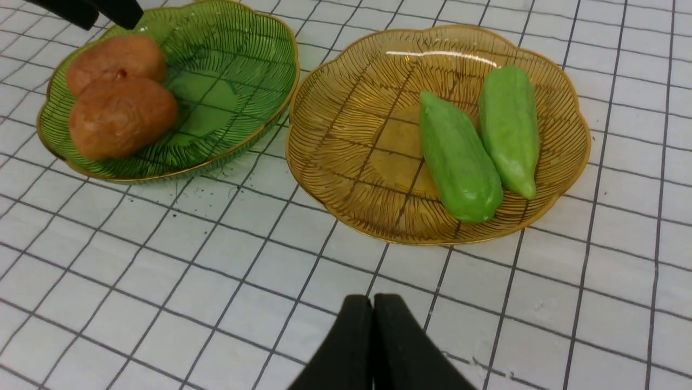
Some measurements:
deeper of the cucumber at <465, 175> and the potato at <123, 115> ... the potato
true width of the cucumber at <465, 175> ... 5 cm
depth reading for the amber plate at <357, 166> ... 44 cm
